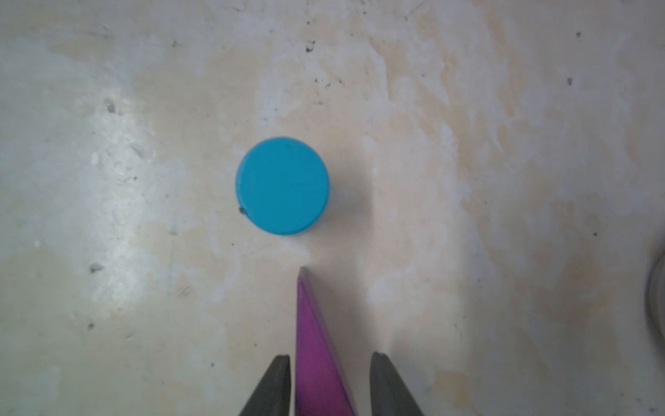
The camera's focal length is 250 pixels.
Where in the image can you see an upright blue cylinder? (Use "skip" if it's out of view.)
(282, 185)

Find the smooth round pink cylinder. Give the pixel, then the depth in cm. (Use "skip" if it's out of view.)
skip

